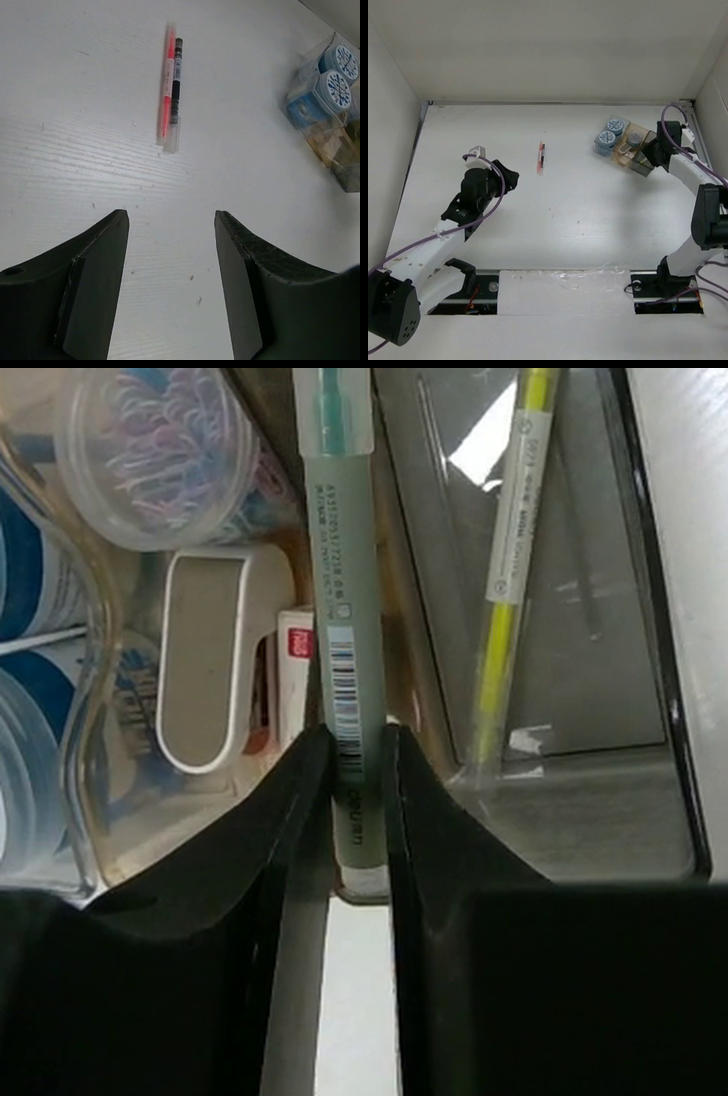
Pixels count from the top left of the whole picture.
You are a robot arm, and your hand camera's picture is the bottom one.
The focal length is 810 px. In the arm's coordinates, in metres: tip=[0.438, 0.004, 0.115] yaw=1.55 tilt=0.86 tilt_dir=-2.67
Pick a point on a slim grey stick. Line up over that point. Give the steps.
Slim grey stick: at (342, 512)
Spot straight below the gripper: (516, 670)
Offset right in the image: about 0.003 m
Offset up in the image: about 0.042 m
Image right, in the arm's axes = (cos(yaw), sin(yaw)) = (cos(1.55), sin(1.55)) = (0.021, 1.000)
Image up, in the arm's axes = (-sin(yaw), cos(yaw)) = (-1.000, 0.021)
Move = offset right * image right + offset up * image up = 0.003 * (0.021, 1.000) + 0.042 * (-1.000, 0.021) = (-0.042, 0.004) m
New position = tip + move = (0.438, 0.004) + (-0.042, 0.004) = (0.396, 0.008) m
Distance to move = sqrt((-0.042)^2 + 0.004^2) = 0.042 m
Lined up to begin with (within 0.02 m)? 0.042 >= 0.02, so no
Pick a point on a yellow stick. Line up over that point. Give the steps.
Yellow stick: at (520, 512)
Spot straight below the gripper: (516, 670)
Offset right in the image: about 0.001 m
Offset up in the image: about 0.042 m
Image right, in the arm's axes = (cos(yaw), sin(yaw)) = (cos(1.55), sin(1.55)) = (0.021, 1.000)
Image up, in the arm's axes = (-sin(yaw), cos(yaw)) = (-1.000, 0.021)
Move = offset right * image right + offset up * image up = 0.001 * (0.021, 1.000) + 0.042 * (-1.000, 0.021) = (-0.042, 0.002) m
New position = tip + move = (0.438, 0.004) + (-0.042, 0.002) = (0.396, 0.006) m
Distance to move = sqrt((-0.042)^2 + 0.002^2) = 0.042 m
Lined up to begin with (within 0.02 m)? 0.042 >= 0.02, so no
